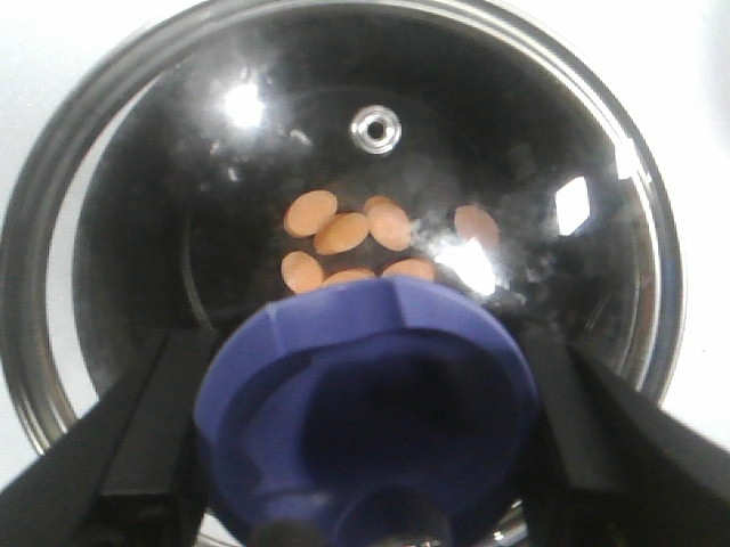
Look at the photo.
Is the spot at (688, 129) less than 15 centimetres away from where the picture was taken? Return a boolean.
False
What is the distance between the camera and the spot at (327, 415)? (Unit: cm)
Around 8.5 centimetres.
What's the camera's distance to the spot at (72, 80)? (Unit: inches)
9.4 inches.
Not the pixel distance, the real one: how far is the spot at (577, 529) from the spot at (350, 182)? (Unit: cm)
roughly 18.4 centimetres
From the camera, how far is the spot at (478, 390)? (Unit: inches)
It's roughly 3.4 inches from the lens.
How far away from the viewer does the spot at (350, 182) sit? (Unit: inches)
I'd estimate 9.7 inches.
